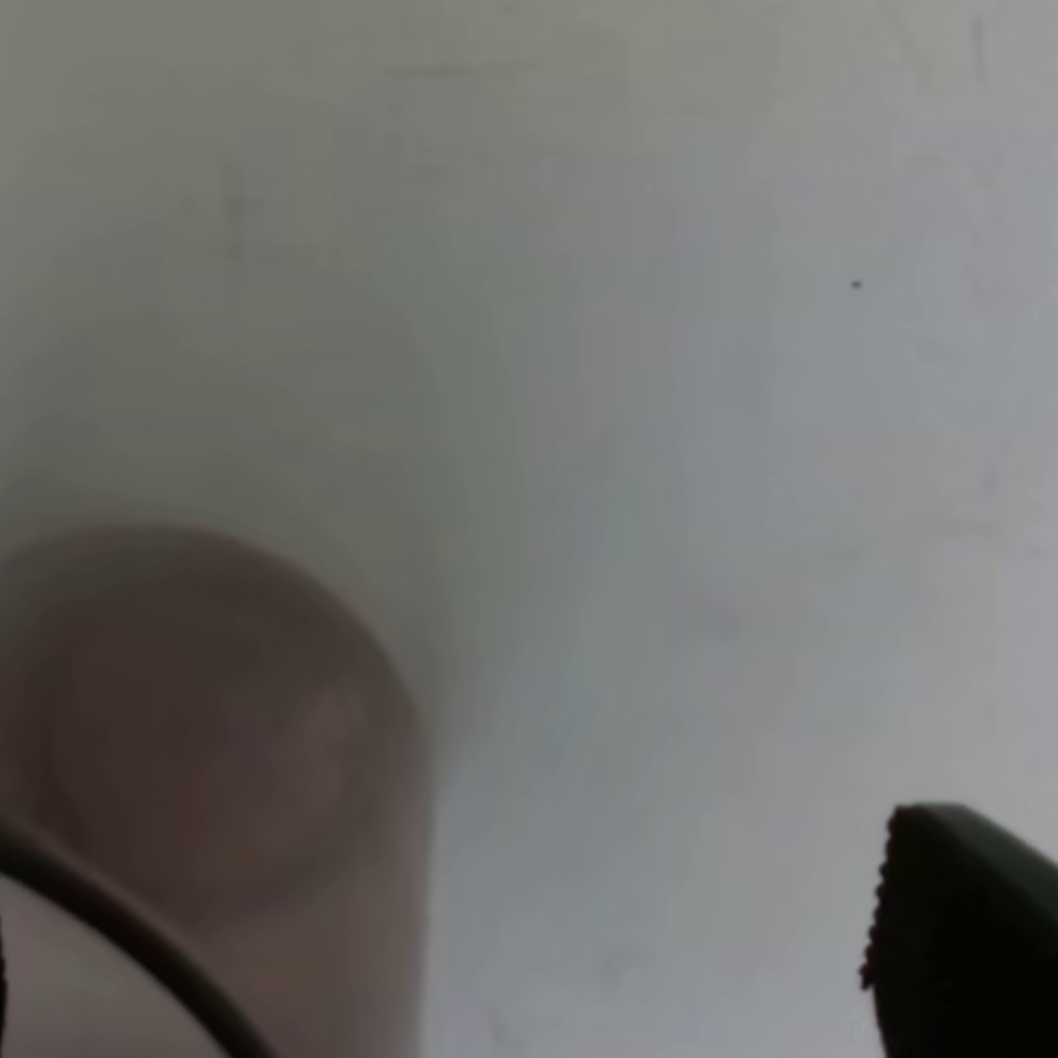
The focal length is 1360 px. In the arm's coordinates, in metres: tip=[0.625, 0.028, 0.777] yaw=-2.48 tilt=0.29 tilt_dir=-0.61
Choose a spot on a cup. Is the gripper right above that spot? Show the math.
Cup: at (225, 756)
Where the gripper would land: (445, 747)
Offset right in the image: about -0.027 m
Offset up in the image: about -0.002 m
Image right, in the arm's axes = (cos(yaw), sin(yaw)) = (cos(-2.48), sin(-2.48)) = (-0.789, -0.614)
Image up, in the arm's axes = (-sin(yaw), cos(yaw)) = (0.614, -0.789)
Move = offset right * image right + offset up * image up = -0.027 * (-0.789, -0.614) + (-0.002) * (0.614, -0.789) = (0.020, 0.018) m
New position = tip + move = (0.625, 0.028) + (0.020, 0.018) = (0.645, 0.046) m
Distance to move = sqrt(0.020^2 + 0.018^2) = 0.027 m
Lined up (within 0.02 m)? 0.027 >= 0.02, so no
